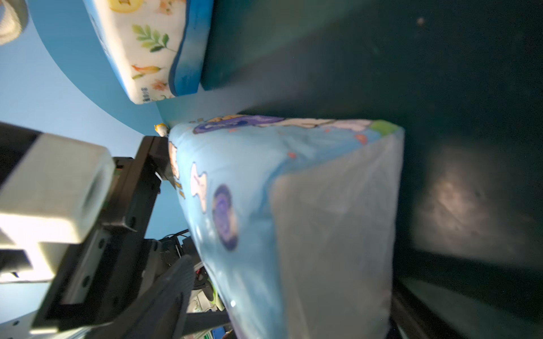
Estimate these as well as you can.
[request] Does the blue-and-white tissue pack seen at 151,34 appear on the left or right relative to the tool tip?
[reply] Left
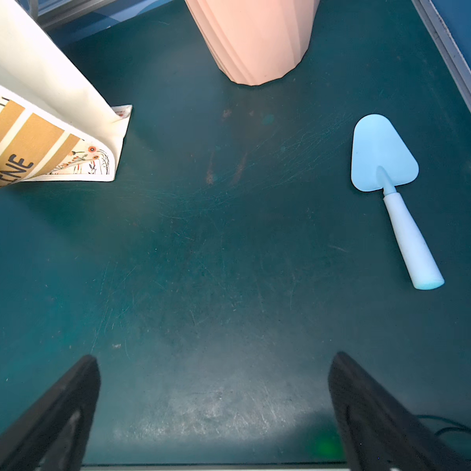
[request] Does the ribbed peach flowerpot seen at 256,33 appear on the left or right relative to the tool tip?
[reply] Right
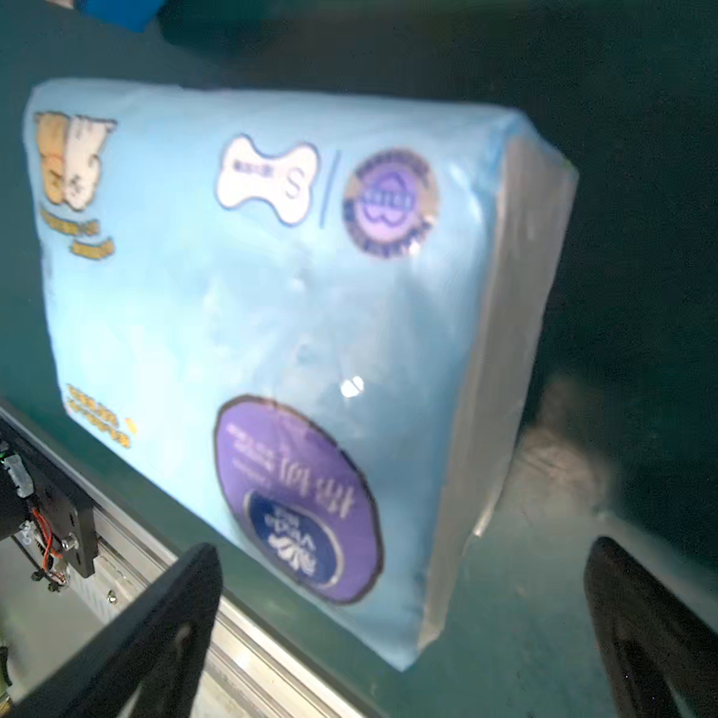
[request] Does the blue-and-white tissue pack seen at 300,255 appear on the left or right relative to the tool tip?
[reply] Left
